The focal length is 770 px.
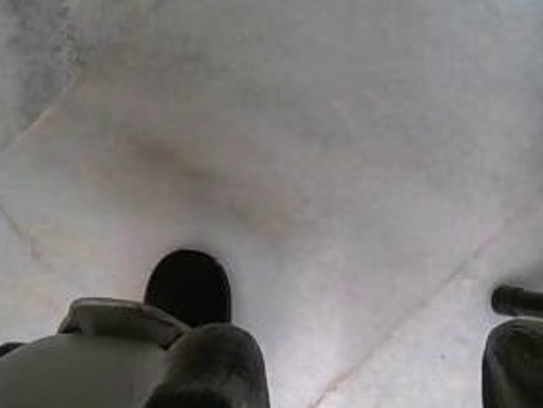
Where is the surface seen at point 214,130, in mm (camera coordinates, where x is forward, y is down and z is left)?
(618, -56, 44)

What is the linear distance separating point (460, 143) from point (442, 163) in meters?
0.02

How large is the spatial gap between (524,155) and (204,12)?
278 millimetres

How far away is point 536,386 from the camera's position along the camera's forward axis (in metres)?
0.08

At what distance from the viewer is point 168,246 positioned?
0.61 m

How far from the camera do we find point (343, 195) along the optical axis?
61.6 cm

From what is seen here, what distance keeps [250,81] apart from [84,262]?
194mm

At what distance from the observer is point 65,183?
61.6 centimetres

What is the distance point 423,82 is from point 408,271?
0.15 meters

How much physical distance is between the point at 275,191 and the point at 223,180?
42 mm

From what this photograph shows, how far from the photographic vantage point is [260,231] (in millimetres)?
614

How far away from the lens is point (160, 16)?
24.47 inches

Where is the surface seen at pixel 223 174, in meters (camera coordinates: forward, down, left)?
(0.616, -0.022, 0.037)

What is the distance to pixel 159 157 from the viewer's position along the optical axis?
61.7 cm

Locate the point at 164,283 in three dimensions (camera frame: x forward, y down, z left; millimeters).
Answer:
(597, 62, 83)

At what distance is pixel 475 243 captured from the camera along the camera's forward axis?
0.62m

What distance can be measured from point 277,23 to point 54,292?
0.28 meters

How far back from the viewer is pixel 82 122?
24.35 inches
